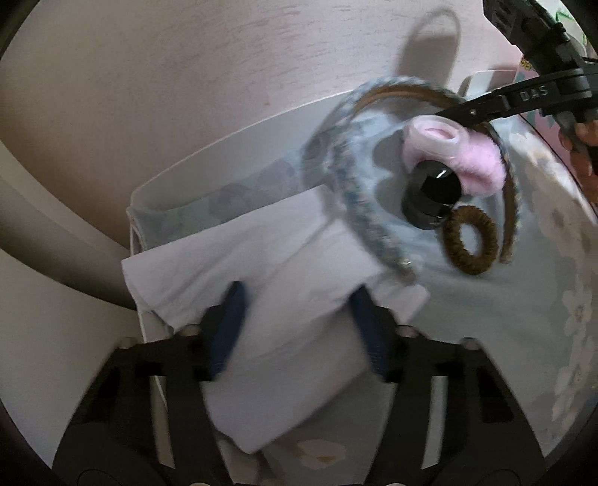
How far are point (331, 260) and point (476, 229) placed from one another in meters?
0.11

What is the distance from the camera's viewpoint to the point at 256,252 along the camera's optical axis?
0.436 feet

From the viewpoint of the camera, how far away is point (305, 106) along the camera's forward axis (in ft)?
0.52

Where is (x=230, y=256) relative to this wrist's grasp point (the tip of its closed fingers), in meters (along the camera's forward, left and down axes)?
(0.002, 0.039, -0.025)

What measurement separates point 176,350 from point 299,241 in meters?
0.09

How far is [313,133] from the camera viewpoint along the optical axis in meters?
0.18

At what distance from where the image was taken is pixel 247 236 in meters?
0.14

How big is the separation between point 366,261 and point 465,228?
0.261ft

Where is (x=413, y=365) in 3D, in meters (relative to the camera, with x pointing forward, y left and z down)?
(0.059, -0.038, 0.040)

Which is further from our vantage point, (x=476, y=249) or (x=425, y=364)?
(x=476, y=249)

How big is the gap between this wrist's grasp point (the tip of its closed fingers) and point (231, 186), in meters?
0.11

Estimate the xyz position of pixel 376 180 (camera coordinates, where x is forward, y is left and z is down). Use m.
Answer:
(0.157, -0.059, -0.045)

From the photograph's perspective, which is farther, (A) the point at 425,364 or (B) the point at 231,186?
(B) the point at 231,186

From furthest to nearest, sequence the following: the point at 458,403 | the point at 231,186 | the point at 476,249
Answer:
the point at 231,186 → the point at 476,249 → the point at 458,403

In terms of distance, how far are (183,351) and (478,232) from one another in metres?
0.18

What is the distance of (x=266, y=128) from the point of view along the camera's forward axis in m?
0.16

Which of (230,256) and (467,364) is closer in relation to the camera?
(467,364)

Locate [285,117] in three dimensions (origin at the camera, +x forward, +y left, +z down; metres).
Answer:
(0.160, 0.008, -0.096)

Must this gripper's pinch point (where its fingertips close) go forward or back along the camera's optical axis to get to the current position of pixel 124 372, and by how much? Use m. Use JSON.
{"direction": "back", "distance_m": 0.079}

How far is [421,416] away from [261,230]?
0.400 ft

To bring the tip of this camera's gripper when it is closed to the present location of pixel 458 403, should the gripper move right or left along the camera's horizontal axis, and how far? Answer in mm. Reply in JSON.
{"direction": "right", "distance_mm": 51}

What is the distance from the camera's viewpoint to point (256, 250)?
13.3cm

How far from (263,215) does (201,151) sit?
0.245ft

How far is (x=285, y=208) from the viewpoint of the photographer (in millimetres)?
142

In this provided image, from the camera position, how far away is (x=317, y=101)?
0.16 meters

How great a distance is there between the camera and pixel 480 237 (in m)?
0.12

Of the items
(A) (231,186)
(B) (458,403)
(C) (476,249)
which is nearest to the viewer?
(B) (458,403)
